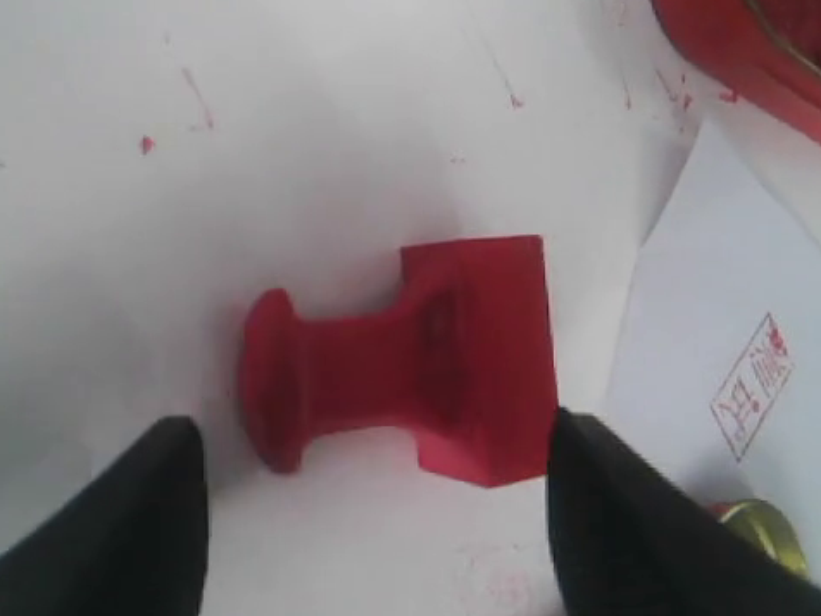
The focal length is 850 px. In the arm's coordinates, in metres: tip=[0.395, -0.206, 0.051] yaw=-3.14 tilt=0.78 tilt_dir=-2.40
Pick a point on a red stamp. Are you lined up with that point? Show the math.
Red stamp: pixel (411, 366)
Where the gripper would land if it went straight down: (276, 458)
Error right in the picture: about 0.024 m
Error up in the picture: about 0.015 m
Picture right, in the arm's axes = (cos(yaw), sin(yaw)) = (cos(-3.14), sin(-3.14)) = (-1.000, -0.002)
Picture up, in the arm's axes = (-sin(yaw), cos(yaw)) = (0.002, -1.000)
Move = error right * picture right + error up * picture up = 0.024 * (-1.000, -0.002) + 0.015 * (0.002, -1.000) = (-0.024, -0.015) m
Goal = tip + move = (0.395, -0.206) + (-0.024, -0.015) = (0.371, -0.221) m
Length of the move = sqrt((-0.024)^2 + (-0.015)^2) = 0.028 m
Lined up (within 0.02 m)? 0.028 >= 0.02, so no
